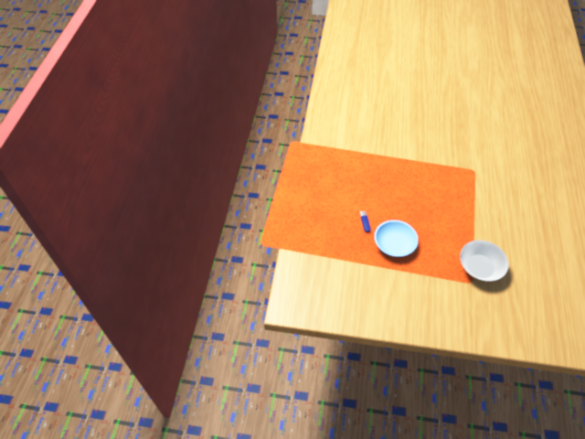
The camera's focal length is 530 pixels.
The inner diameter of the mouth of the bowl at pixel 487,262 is 9 cm.
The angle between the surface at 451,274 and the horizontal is 0°.
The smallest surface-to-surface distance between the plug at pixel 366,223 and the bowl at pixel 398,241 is 2 cm.
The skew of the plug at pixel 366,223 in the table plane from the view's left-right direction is 82°.
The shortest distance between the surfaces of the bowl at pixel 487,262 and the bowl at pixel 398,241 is 9 cm.
